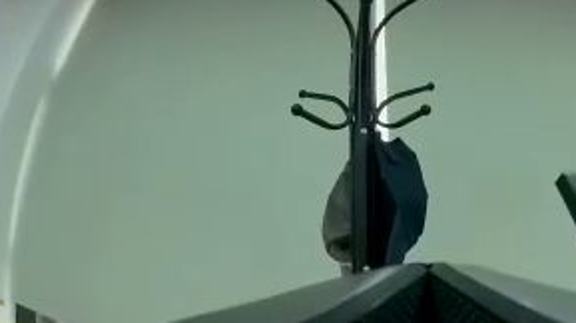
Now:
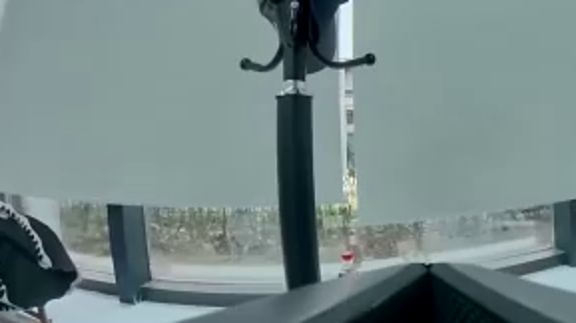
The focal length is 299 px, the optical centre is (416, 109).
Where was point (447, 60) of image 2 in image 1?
[478, 214]
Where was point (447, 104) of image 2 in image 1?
[480, 257]
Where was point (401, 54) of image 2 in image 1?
[435, 213]
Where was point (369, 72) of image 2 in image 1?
hidden
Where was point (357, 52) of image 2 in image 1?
hidden
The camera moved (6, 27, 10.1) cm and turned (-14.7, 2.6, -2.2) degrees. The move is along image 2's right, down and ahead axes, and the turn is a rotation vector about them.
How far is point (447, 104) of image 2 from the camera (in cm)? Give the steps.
Match in image 1: (480, 257)
Lens distortion: too large to triangulate
Estimated depth ≈ 96.0 cm
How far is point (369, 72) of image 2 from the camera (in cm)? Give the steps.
Match in image 1: hidden, so can't triangulate
Estimated depth ≈ 92.7 cm
